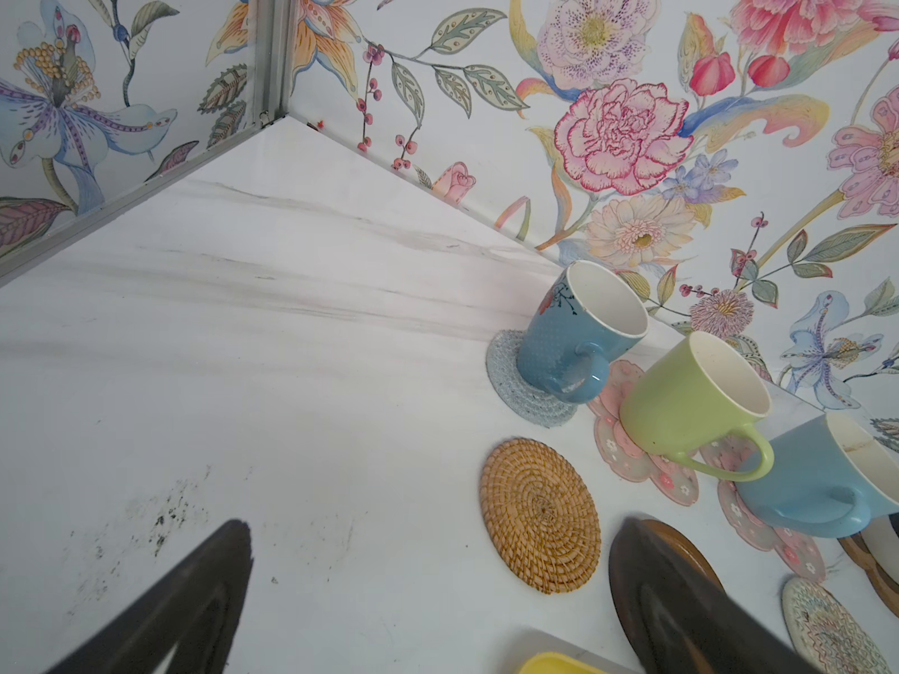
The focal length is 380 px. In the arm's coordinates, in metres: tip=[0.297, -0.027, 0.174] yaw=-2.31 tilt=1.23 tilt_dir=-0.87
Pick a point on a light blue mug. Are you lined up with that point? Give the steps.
Light blue mug: at (591, 319)
Spot straight below the gripper: (321, 630)
Offset right in the picture ≈ 0.155 m
Offset up in the picture ≈ 0.175 m
Picture right, in the arm's axes = (cos(yaw), sin(yaw)) = (cos(-2.31), sin(-2.31)) = (-0.674, -0.739)
Picture up, in the arm's axes = (-sin(yaw), cos(yaw)) = (0.739, -0.674)
Move = offset right × picture right + offset up × picture up = 0.155 × (-0.674, -0.739) + 0.175 × (0.739, -0.674) = (0.025, -0.232) m
Goal = tip + move = (0.297, -0.027) + (0.025, -0.232) = (0.322, -0.259) m
Length of the move = √(0.025² + (-0.232)²) = 0.233 m
Lined up (within 0.02 m)? 0.233 ≥ 0.02, so no
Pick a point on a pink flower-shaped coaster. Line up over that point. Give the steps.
Pink flower-shaped coaster: at (636, 467)
Spot straight below the gripper: (321, 630)
Offset right in the picture ≈ 0.280 m
Offset up in the picture ≈ 0.128 m
Picture right, in the arm's axes = (cos(yaw), sin(yaw)) = (cos(-2.31), sin(-2.31)) = (-0.674, -0.739)
Picture up, in the arm's axes = (-sin(yaw), cos(yaw)) = (0.739, -0.674)
Move = offset right × picture right + offset up × picture up = 0.280 × (-0.674, -0.739) + 0.128 × (0.739, -0.674) = (-0.094, -0.293) m
Goal = tip + move = (0.297, -0.027) + (-0.094, -0.293) = (0.203, -0.320) m
Length of the move = √((-0.094)² + (-0.293)²) = 0.308 m
Lined up already (within 0.02 m)? 0.308 ≥ 0.02, so no
